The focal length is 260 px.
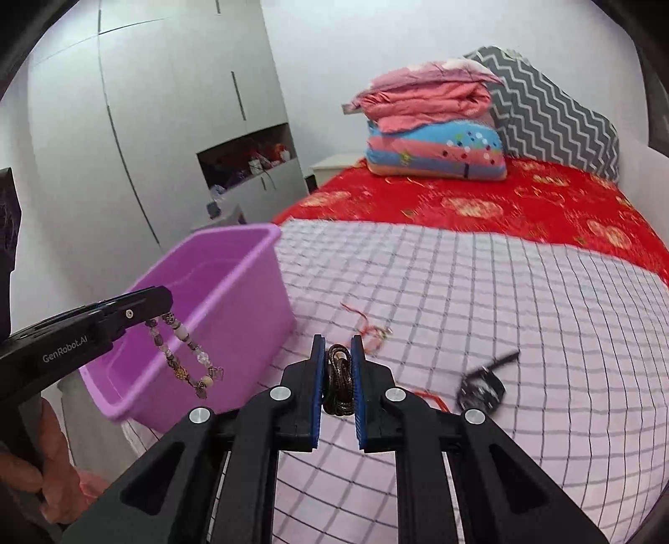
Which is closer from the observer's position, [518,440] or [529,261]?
[518,440]

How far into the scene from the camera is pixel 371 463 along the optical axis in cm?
26.3

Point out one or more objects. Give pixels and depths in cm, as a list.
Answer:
- black watch (481, 387): 26.8 cm
- bed (523, 201): 74.8 cm
- pink checked sheet (481, 293): 45.0 cm

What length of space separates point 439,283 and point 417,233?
21.2cm

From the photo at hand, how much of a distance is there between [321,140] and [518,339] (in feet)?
7.416

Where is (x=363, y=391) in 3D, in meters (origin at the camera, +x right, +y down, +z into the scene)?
(0.009, 0.035, 0.080)

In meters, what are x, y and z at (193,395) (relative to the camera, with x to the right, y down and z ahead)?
(-0.171, 0.132, 0.254)

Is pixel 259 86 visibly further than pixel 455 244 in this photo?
Yes

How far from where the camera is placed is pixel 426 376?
0.346 meters

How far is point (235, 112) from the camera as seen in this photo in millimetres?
1553

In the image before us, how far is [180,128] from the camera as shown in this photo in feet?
4.055

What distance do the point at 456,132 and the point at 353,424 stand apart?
107.1cm

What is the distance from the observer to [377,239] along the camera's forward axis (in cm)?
67.0

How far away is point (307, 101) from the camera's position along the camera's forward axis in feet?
6.038

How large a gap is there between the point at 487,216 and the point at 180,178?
1.722 meters

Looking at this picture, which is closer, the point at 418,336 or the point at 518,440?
the point at 518,440

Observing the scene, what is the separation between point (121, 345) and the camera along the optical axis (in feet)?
1.072

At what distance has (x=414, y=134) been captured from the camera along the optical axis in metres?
0.913
